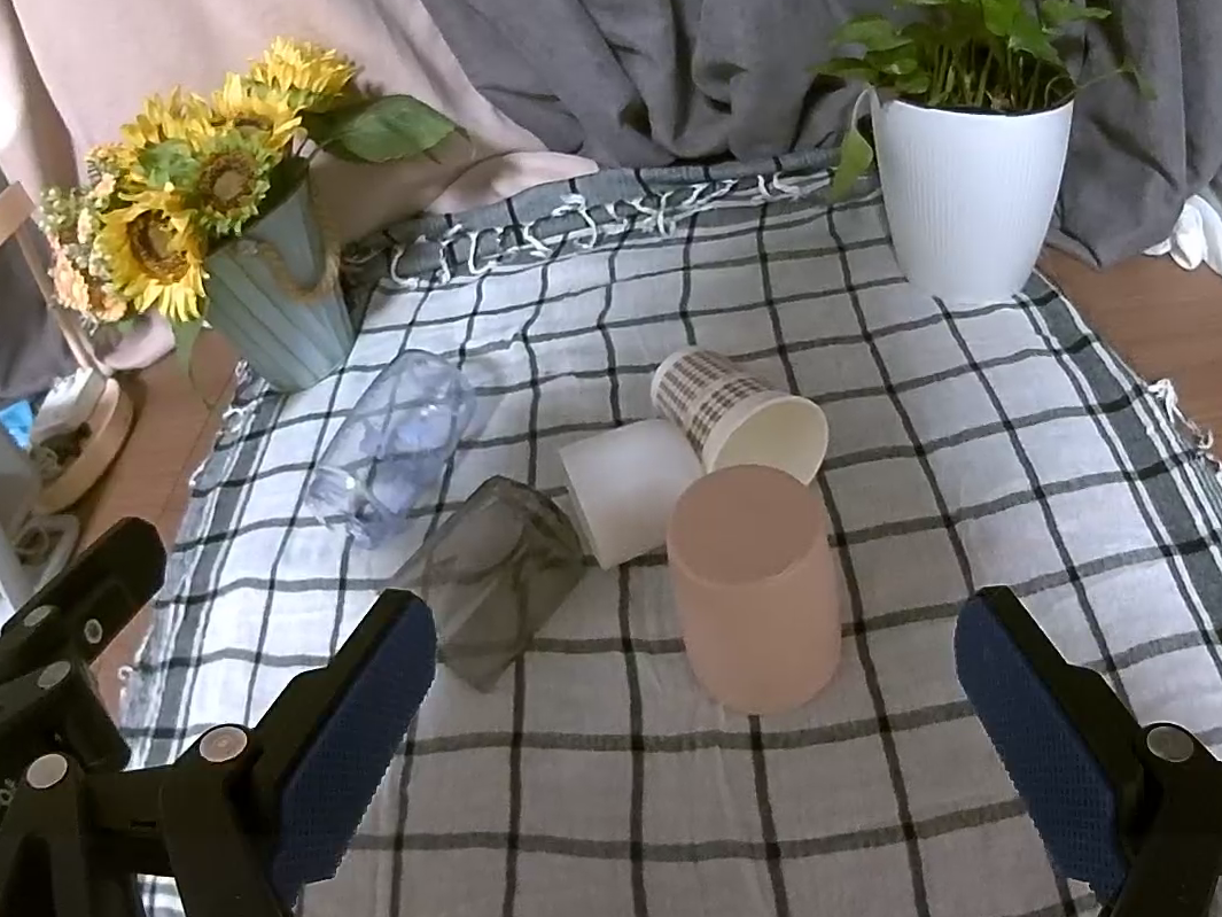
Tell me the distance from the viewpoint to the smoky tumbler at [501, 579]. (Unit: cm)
The smoky tumbler at [501, 579] sits about 36.8 cm away.
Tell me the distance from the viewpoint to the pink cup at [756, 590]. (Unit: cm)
The pink cup at [756, 590] sits about 23.9 cm away.
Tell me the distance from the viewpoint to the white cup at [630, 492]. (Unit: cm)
The white cup at [630, 492] sits about 34.1 cm away.
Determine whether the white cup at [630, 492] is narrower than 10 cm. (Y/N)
Y
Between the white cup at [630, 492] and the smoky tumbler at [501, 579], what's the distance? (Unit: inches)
approx 3.7 in
